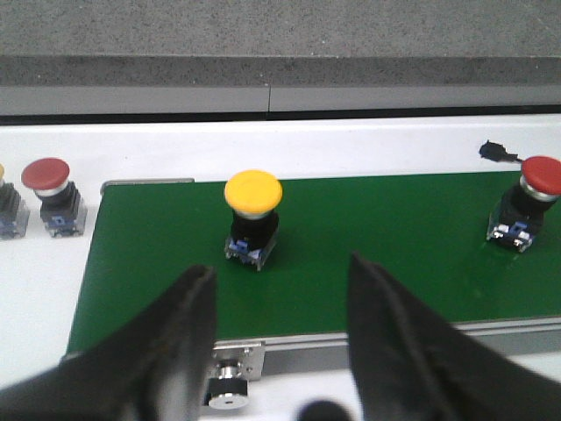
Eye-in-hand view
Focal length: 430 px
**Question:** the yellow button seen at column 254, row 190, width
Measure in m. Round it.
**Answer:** 0.04

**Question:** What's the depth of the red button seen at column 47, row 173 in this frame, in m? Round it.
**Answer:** 0.37

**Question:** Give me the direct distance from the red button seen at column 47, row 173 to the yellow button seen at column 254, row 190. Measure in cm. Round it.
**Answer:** 20

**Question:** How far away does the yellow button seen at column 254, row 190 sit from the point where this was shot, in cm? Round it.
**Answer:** 29

